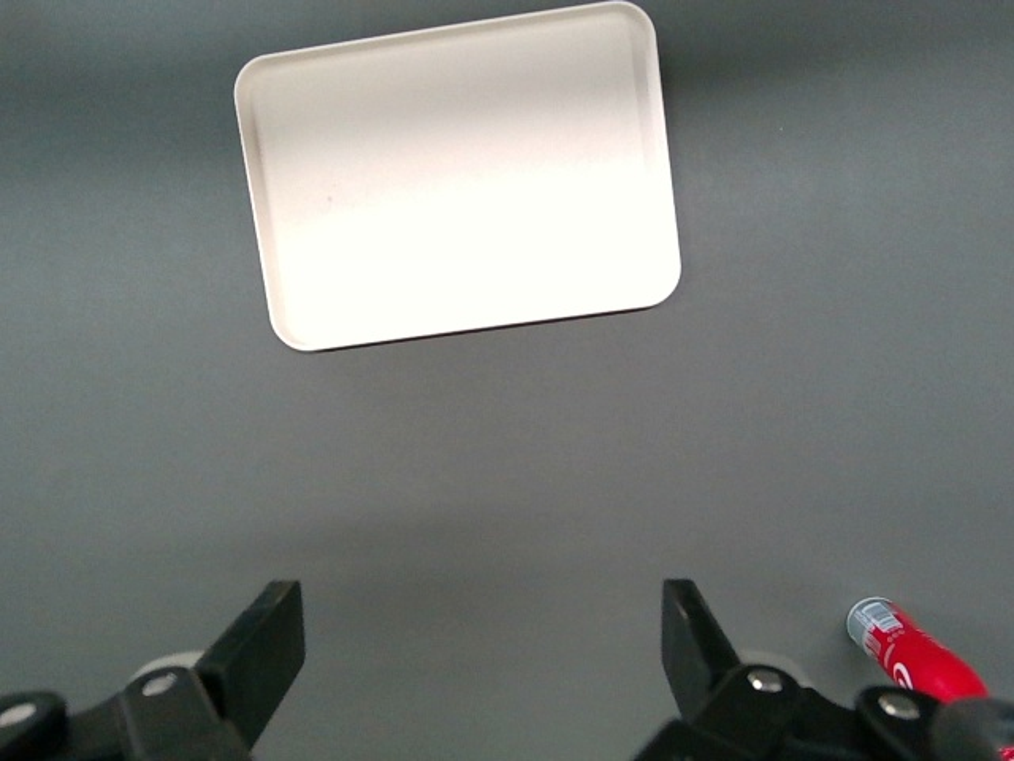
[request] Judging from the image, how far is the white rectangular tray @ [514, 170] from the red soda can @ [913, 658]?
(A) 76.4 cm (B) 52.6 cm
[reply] (B)
